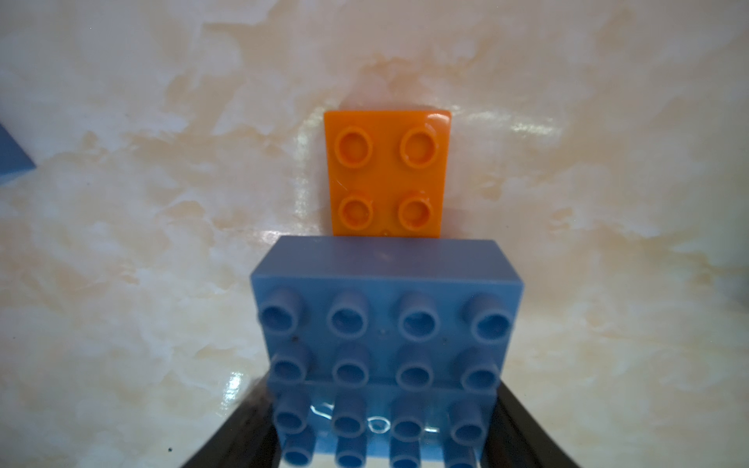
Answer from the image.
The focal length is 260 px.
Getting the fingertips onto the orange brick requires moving 0.3 centimeters left, 7.2 centimeters up and 0.9 centimeters forward.
